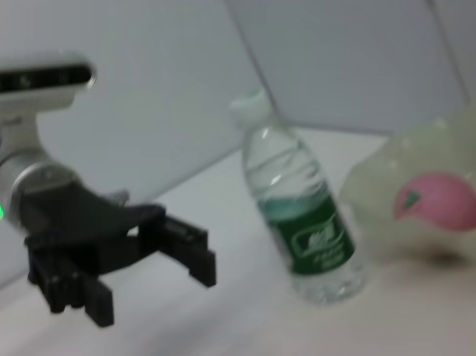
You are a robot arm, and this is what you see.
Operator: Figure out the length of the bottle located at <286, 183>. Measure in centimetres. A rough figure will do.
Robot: 18cm
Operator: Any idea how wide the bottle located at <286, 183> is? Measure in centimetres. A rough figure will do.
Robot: 6cm
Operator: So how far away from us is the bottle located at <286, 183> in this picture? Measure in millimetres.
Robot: 465mm
